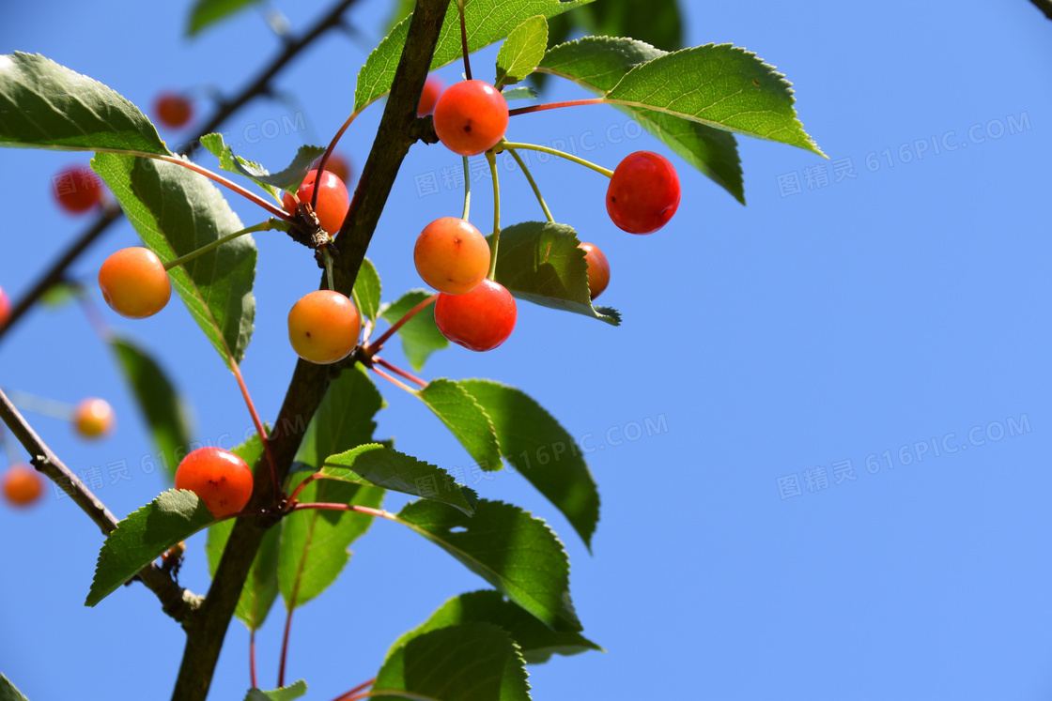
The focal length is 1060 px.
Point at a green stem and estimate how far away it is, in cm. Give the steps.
Location: (496, 215)
Opposite edges: (491, 150), (494, 279)
Size in the image = √((494 − 491)² + (279 − 150)²) = 129 px
Actual size ≈ 2.2 cm
Depth = focal length × actual size ÷ size in the image = 1060 × 2.2 ÷ 129 = 18.1 cm
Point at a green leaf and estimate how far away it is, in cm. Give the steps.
Location: (717, 93)
Opposite edges: (628, 71), (824, 154)
Size in the image = √((824 − 628)² + (154 − 71)²) = 213 px
Actual size ≈ 3.6 cm
Depth = focal length × actual size ÷ size in the image = 1060 × 3.6 ÷ 213 = 17.9 cm
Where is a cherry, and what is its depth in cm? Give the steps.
Location: (642, 192)
Opposite edges: (629, 233), (656, 154)
Size in the image = √((656 − 629)² + (233 − 154)²) = 83 px
Actual size ≈ 1.5 cm
Depth = focal length × actual size ÷ size in the image = 1060 × 1.5 ÷ 83 = 19.2 cm
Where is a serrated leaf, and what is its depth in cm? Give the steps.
Location: (182, 231)
Opposite edges: (130, 156), (250, 336)
Size in the image = √((250 − 130)² + (336 − 156)²) = 216 px
Actual size ≈ 4.2 cm
Depth = focal length × actual size ÷ size in the image = 1060 × 4.2 ÷ 216 = 20.6 cm
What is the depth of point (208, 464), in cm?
18.6
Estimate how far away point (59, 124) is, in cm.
17.5
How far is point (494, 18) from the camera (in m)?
0.185
